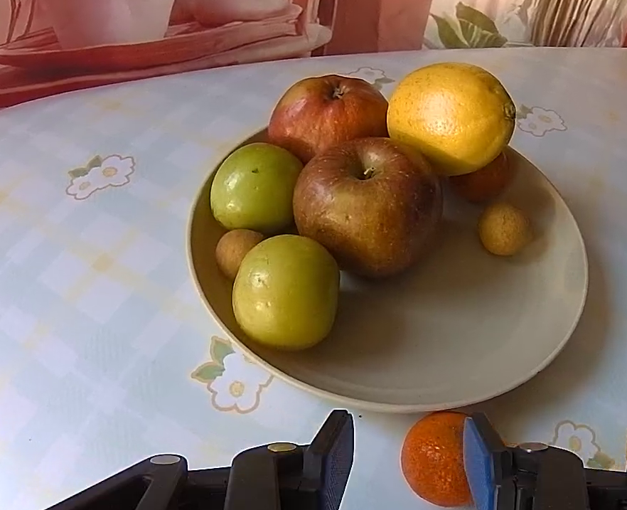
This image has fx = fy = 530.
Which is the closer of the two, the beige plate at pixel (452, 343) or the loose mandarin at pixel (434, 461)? Closer: the loose mandarin
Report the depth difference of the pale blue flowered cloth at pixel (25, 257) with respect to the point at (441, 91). 41 millimetres farther.
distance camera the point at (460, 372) Maybe 223 millimetres.
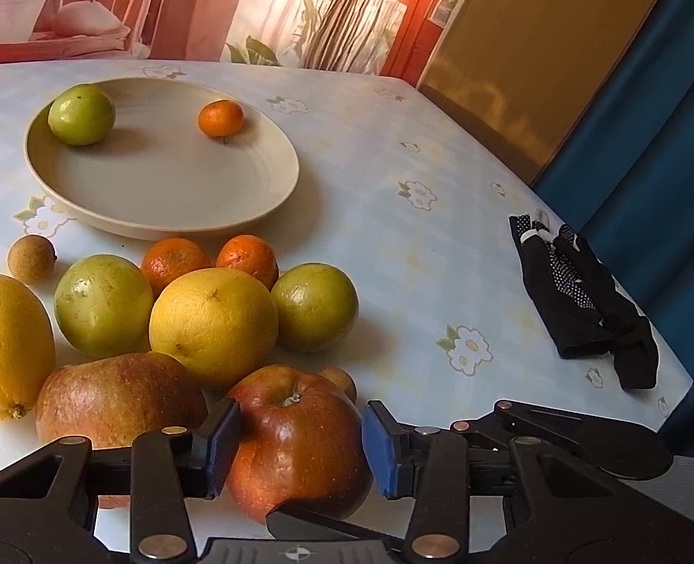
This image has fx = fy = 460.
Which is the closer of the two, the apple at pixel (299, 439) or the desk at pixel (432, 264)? Closer: the apple
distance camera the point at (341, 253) Maybe 325 millimetres.
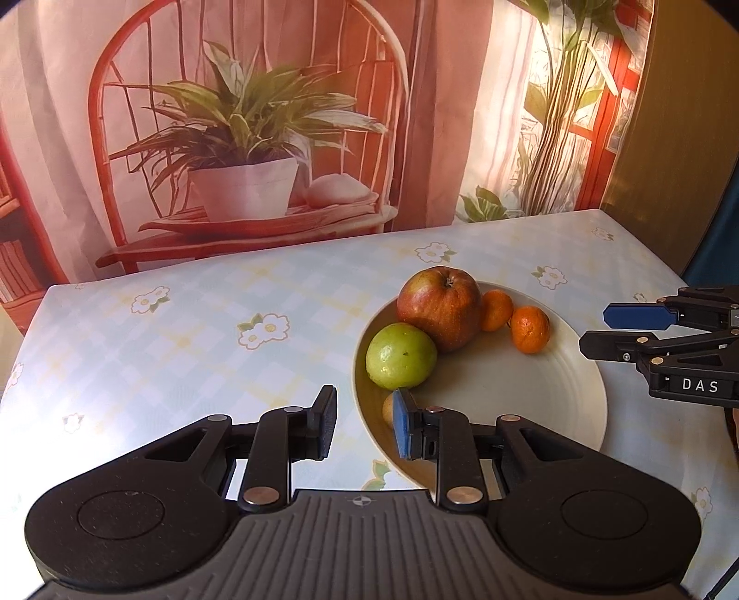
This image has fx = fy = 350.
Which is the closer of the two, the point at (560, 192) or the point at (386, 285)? Closer: the point at (386, 285)
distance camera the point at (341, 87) Maybe 351 millimetres.
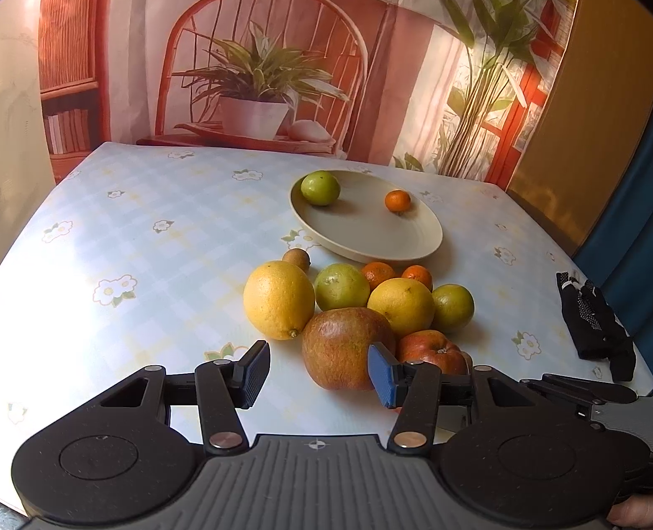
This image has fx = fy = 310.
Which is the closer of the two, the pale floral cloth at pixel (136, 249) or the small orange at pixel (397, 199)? Closer: the pale floral cloth
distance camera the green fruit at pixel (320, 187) Maybe 372 millimetres.
